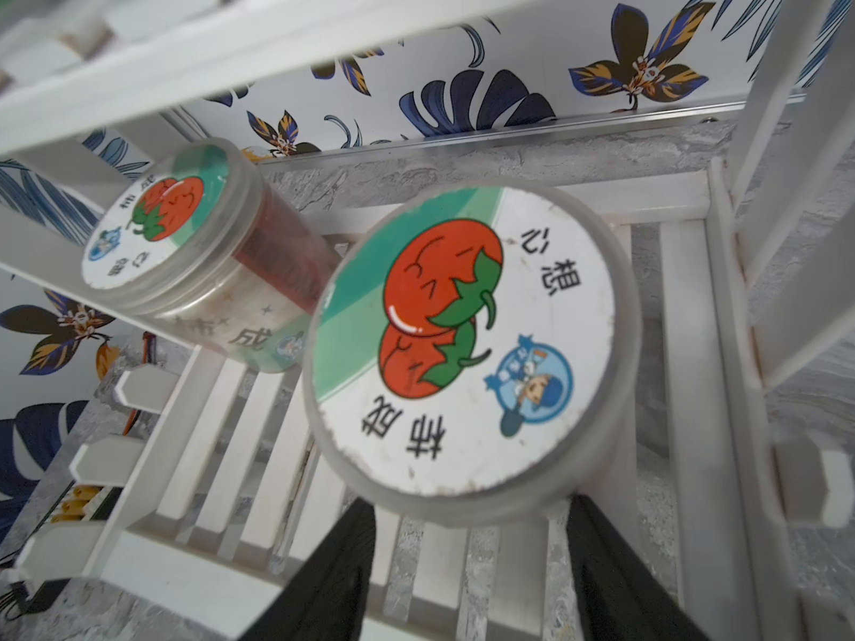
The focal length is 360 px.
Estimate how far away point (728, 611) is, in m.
0.11
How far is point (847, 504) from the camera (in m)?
0.09
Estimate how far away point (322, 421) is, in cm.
9.6
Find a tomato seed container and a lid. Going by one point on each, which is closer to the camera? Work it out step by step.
Tomato seed container: pixel (474, 348), depth ≈ 9.3 cm
Lid: pixel (186, 203), depth ≈ 14.9 cm
Comparison: 9.3 < 14.9
Closer to the camera: tomato seed container
